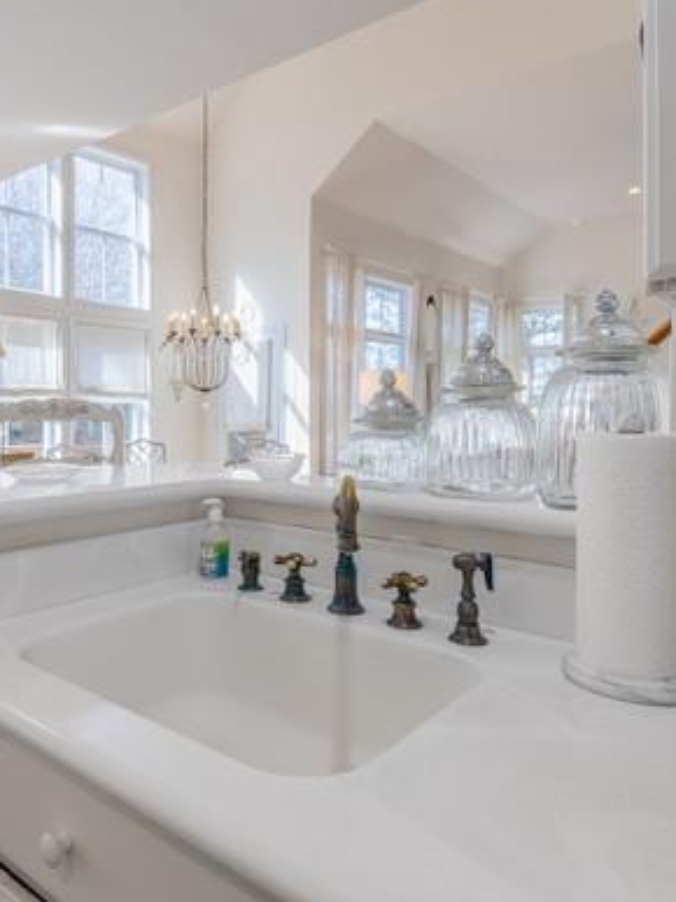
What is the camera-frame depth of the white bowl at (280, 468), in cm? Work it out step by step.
Opposite edges: (249, 466), (304, 462)
Real size across the view ≈ 11.7 cm
Size in pixels = √((304 − 249)² + (466 − 462)²) = 55 px
Focal length ≈ 680 px
Distance = focal length × real size / size in pixels = 680 × 11.7 / 55 = 144.7 cm
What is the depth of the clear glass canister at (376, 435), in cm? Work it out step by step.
Opposite edges: (385, 368), (385, 488)
Real size across the view ≈ 23.0 cm
Size in pixels = 488 − 368 = 120 px
Distance = focal length × real size / size in pixels = 680 × 23.0 / 120 = 130.3 cm
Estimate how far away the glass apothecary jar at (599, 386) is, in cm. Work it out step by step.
Opposite edges: (644, 334), (542, 502)
Real size across the view ≈ 29.2 cm
Size in pixels = √((644 − 542)² + (502 − 334)²) = 197 px
Distance = focal length × real size / size in pixels = 680 × 29.2 / 197 = 100.8 cm
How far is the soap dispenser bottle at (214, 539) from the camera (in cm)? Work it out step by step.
Opposite edges: (219, 498), (213, 580)
Real size across the view ≈ 16.3 cm
Size in pixels = √((219 − 213)² + (580 − 498)²) = 82 px
Distance = focal length × real size / size in pixels = 680 × 16.3 / 82 = 135.2 cm
